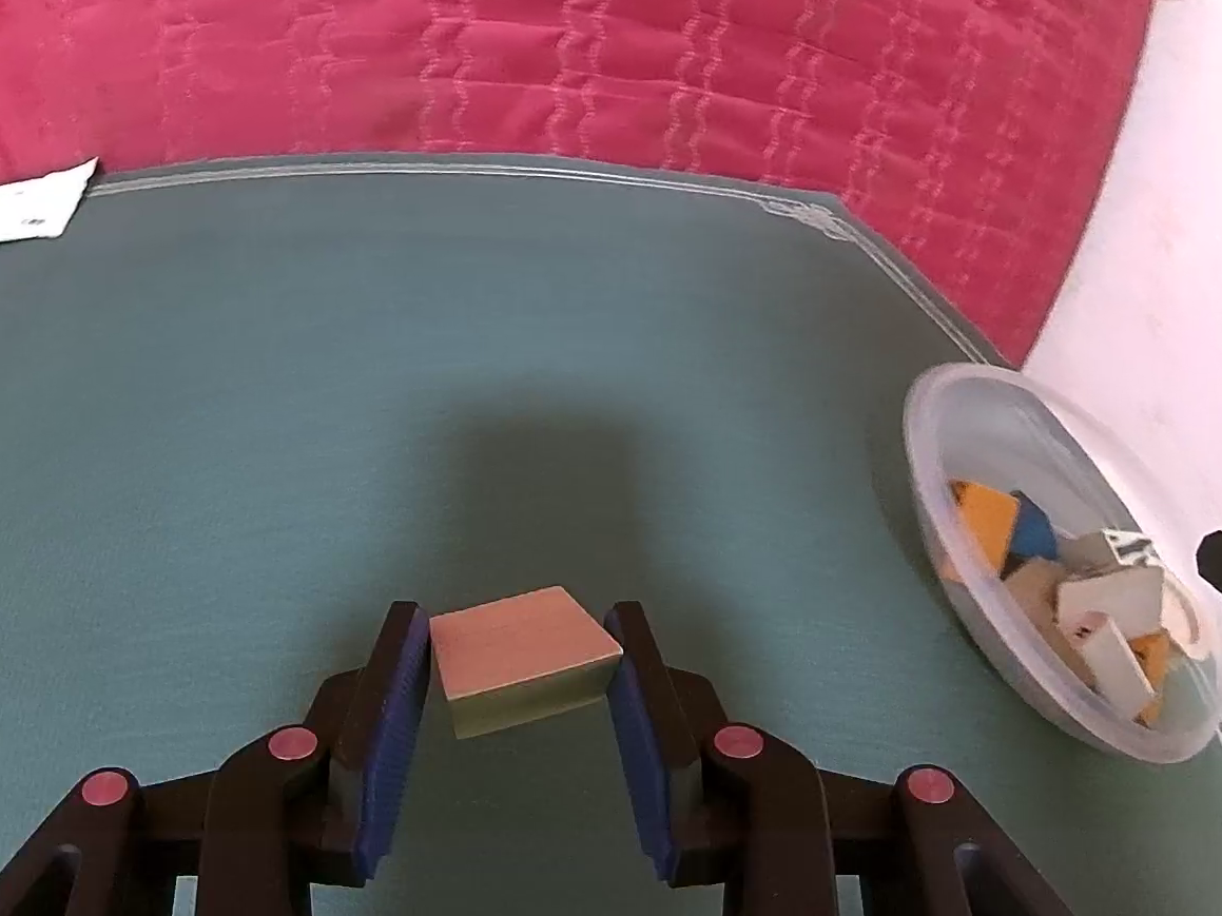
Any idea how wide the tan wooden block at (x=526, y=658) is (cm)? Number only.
3
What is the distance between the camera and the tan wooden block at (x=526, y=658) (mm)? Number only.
112
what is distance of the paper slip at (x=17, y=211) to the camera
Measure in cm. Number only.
33
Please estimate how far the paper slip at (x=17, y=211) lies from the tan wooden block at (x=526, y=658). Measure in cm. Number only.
46
